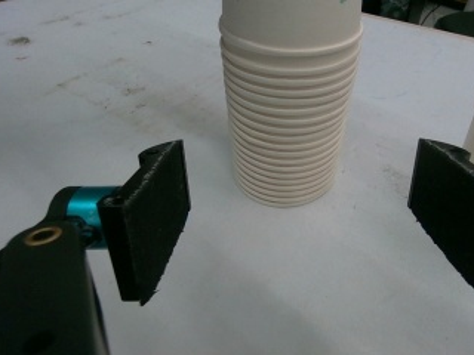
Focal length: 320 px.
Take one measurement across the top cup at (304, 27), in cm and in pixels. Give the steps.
True span ≈ 6.6 cm
Edge pixels: (219, 27), (360, 27)
Span in pixels = 360 - 219 = 141 px
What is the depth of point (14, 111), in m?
0.28
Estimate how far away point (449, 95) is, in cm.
30.6
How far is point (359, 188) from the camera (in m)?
0.22
